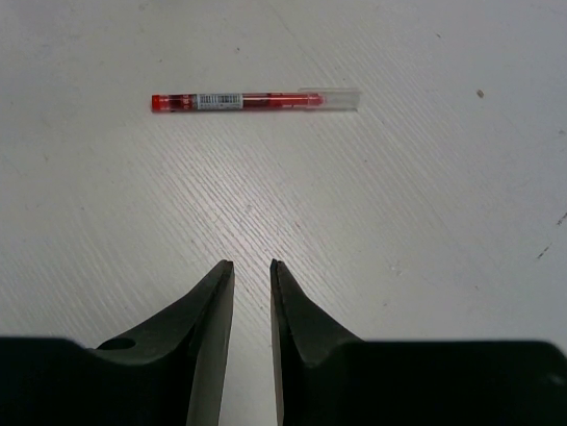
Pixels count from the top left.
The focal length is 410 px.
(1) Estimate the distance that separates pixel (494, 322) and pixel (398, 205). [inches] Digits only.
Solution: 4.0
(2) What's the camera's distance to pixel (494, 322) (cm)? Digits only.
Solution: 27.9
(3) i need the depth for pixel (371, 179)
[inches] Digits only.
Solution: 11.2
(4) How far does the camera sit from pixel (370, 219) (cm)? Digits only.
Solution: 27.7
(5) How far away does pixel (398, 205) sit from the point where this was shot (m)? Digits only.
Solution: 0.283
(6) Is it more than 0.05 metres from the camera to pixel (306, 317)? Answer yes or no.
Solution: yes
